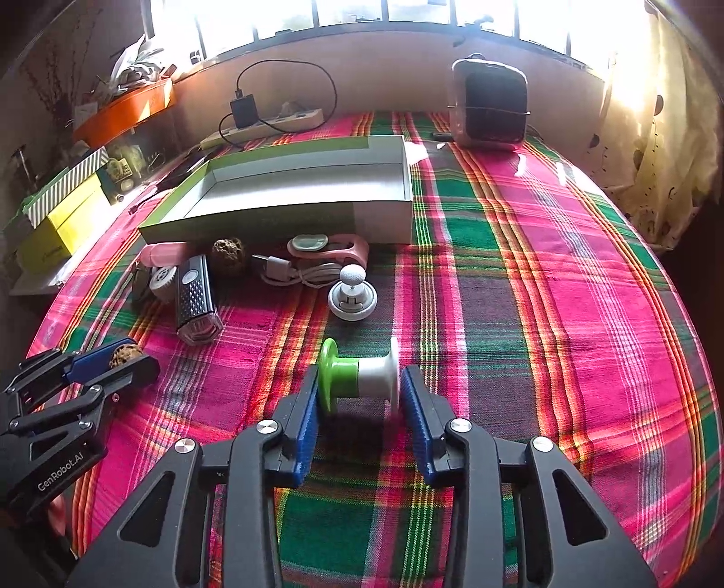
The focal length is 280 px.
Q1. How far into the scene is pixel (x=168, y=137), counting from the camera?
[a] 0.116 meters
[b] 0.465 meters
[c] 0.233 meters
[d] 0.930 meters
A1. [b] 0.465 meters

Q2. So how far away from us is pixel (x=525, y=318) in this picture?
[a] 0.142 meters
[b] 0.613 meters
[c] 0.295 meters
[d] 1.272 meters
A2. [a] 0.142 meters

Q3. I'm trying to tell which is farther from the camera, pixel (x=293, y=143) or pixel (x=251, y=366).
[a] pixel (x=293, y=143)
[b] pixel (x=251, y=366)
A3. [a] pixel (x=293, y=143)

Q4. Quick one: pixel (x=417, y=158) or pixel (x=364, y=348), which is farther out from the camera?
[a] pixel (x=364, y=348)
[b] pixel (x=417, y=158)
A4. [b] pixel (x=417, y=158)

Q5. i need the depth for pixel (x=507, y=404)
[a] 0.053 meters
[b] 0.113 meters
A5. [b] 0.113 meters

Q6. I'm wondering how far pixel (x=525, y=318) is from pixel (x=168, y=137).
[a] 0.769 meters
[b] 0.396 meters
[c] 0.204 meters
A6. [a] 0.769 meters

